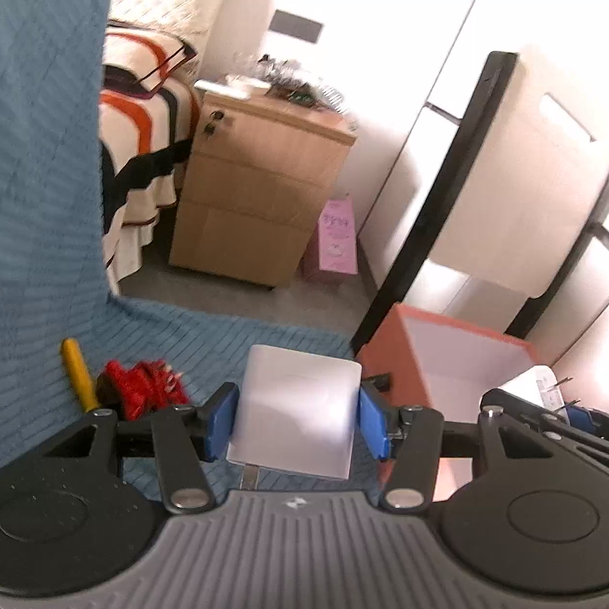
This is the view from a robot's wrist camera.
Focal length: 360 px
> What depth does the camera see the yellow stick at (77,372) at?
The yellow stick at (77,372) sits about 37.0 centimeters away.
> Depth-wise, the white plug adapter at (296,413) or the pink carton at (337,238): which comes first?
Pretty sure it's the white plug adapter.
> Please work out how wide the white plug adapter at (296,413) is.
Something like 4.4 centimeters.
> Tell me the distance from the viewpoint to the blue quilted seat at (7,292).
It's 23.0 centimeters away.
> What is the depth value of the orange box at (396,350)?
The orange box at (396,350) sits about 49.1 centimeters away.
